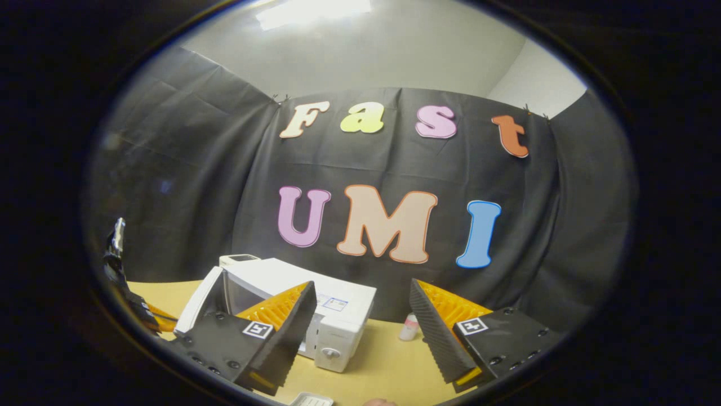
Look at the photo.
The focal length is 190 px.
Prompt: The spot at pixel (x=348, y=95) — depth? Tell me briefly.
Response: Around 82.3 centimetres.

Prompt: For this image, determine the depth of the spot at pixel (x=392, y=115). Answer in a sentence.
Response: The camera is 73.1 centimetres from the spot at pixel (x=392, y=115).

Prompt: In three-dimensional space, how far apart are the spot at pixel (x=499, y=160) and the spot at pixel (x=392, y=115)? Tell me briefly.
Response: Straight line: 53.4 centimetres.

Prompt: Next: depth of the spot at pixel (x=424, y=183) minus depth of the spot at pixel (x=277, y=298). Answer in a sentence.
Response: The spot at pixel (x=424, y=183) is 54.7 centimetres farther back.

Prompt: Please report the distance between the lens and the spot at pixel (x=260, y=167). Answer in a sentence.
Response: The camera is 88.3 centimetres from the spot at pixel (x=260, y=167).

